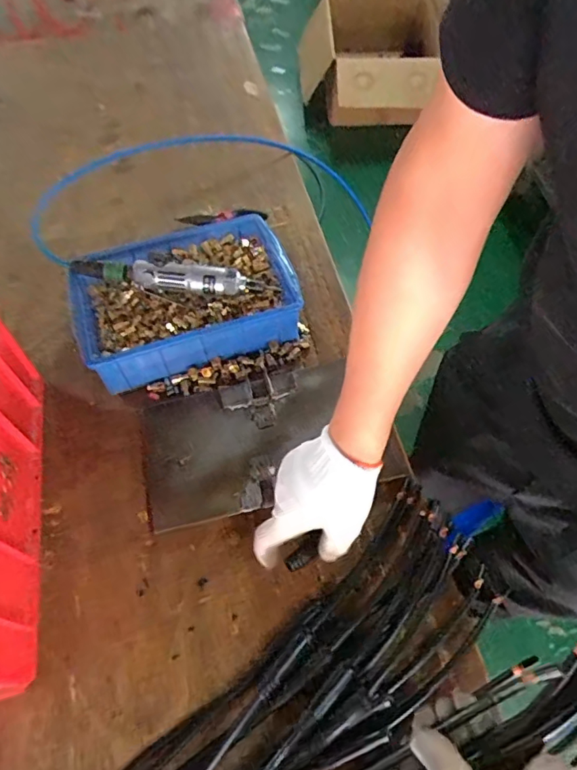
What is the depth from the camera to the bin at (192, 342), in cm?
69.5
